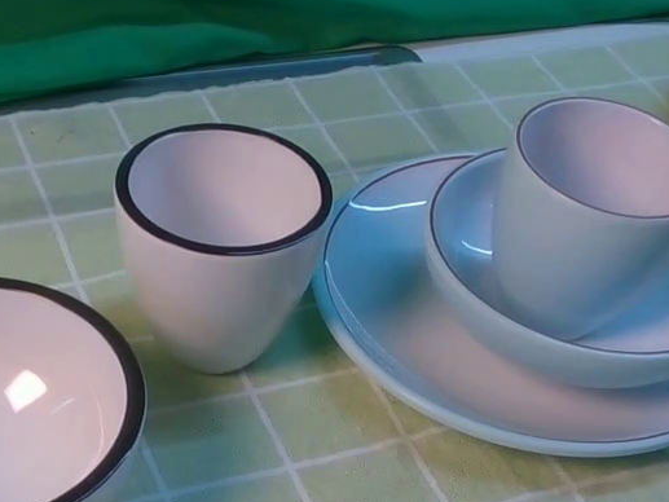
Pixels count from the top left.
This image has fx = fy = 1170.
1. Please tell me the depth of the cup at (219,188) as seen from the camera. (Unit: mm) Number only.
439
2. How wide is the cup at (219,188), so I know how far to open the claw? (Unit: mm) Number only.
69
